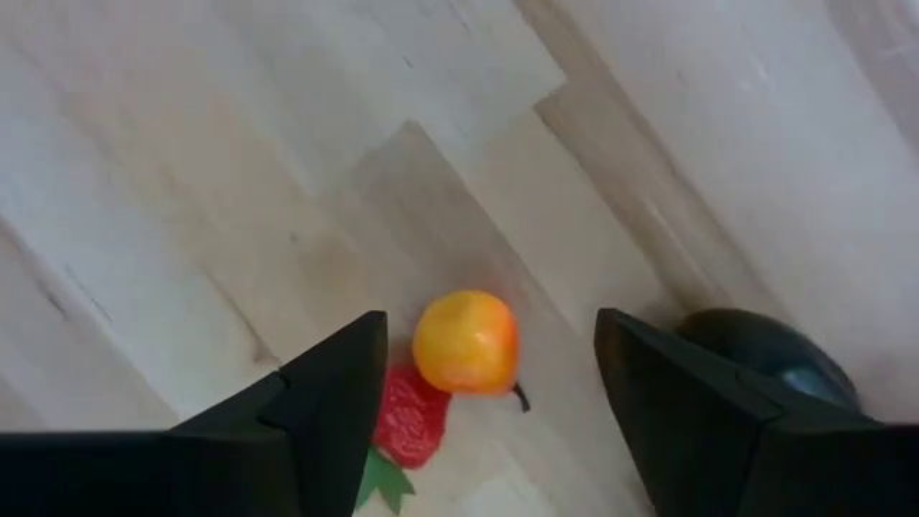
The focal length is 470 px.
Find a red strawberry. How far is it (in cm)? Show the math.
Position in the image: (417, 402)
Opposite edges: (402, 465), (421, 377)
Size in the image = √((421 − 402)² + (465 − 377)²) = 90 px
Physical size ≈ 2.6 cm
Distance = focal length × physical size / size in the image = 470 × 2.6 / 90 = 13.6 cm
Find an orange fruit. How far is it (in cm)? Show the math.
Position in the image: (464, 345)
Opposite edges: (412, 342), (517, 342)
Size in the image = 517 − 412 = 105 px
Physical size ≈ 3.0 cm
Distance = focal length × physical size / size in the image = 470 × 3.0 / 105 = 13.4 cm
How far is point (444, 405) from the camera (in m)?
0.143
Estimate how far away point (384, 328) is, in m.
0.103
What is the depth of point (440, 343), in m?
0.132
